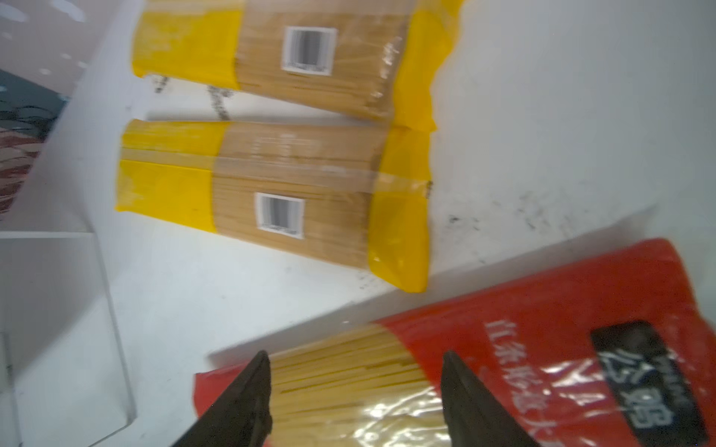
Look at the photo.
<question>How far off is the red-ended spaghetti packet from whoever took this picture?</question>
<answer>10.1 cm</answer>
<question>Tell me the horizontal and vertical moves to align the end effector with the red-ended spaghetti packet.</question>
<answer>9.4 cm right, 0.1 cm up</answer>
